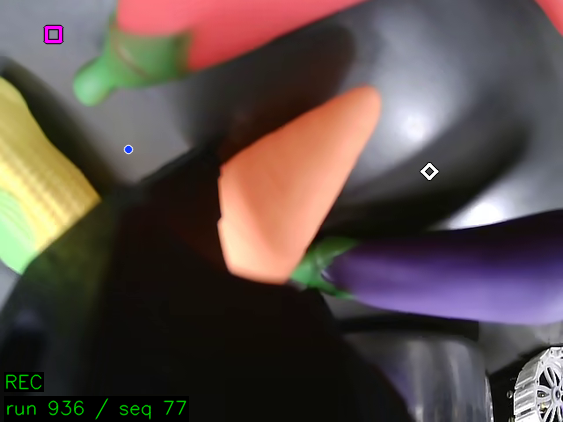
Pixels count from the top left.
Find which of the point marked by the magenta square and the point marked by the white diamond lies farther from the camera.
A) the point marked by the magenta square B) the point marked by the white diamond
B

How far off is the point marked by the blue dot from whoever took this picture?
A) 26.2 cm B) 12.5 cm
B

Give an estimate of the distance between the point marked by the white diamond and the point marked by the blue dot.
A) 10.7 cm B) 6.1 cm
A

